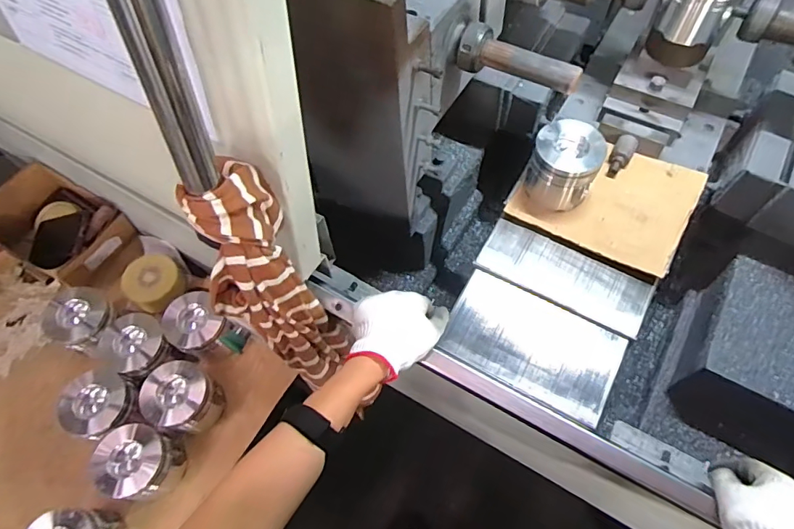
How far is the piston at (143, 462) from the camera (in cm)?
66.5
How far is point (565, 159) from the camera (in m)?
0.63
